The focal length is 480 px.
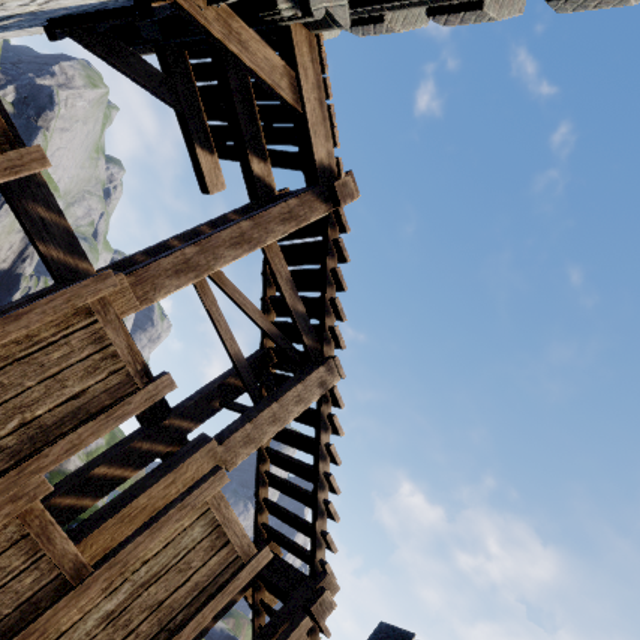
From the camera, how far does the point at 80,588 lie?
3779 millimetres

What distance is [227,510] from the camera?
455 cm

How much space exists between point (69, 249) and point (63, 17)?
280cm

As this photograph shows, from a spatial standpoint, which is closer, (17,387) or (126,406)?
(17,387)

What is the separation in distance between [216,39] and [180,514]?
174 inches

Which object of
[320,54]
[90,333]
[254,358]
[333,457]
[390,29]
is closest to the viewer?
[90,333]

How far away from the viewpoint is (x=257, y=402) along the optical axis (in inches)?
230

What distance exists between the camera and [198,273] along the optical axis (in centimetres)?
505

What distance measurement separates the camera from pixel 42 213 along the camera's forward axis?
5.36 m

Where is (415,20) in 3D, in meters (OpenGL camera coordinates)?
(2.39, 7.29, -11.59)

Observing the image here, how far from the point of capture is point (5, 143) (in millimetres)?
3409

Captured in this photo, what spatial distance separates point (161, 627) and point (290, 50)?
576 centimetres

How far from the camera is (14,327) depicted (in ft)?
11.3

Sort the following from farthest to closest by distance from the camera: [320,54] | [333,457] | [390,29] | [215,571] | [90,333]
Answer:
[390,29] > [333,457] > [320,54] > [215,571] > [90,333]

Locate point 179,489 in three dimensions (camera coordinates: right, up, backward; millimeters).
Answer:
(-1411, -1739, -5034)

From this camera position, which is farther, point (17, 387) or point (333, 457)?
point (333, 457)

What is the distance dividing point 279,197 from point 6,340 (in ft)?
13.7

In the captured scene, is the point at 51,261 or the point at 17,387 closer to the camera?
the point at 17,387

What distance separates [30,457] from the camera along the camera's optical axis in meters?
3.55

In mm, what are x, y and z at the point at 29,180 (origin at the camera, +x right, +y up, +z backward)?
(-2961, 1432, -5247)

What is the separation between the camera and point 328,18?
16.2 ft

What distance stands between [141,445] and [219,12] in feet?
16.1

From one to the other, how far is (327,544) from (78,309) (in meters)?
4.46
